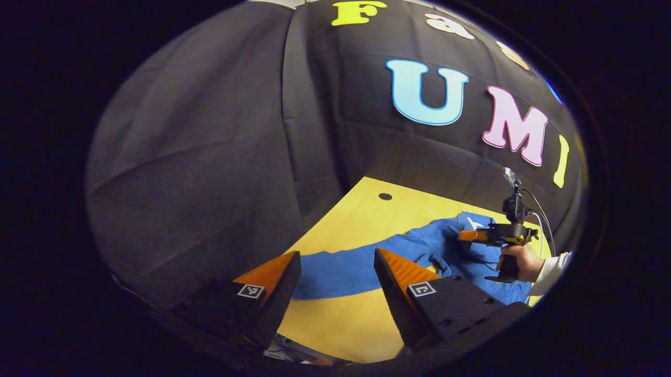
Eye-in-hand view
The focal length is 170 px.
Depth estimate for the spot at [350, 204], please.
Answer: 0.600 metres
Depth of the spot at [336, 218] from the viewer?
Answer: 0.528 metres
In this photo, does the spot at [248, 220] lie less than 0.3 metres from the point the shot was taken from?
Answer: no
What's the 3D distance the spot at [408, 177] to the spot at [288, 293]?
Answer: 0.725 metres
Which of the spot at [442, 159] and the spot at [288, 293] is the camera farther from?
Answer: the spot at [442, 159]
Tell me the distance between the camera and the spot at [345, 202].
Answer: 0.615 metres
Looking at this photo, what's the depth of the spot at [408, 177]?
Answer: 0.703 metres
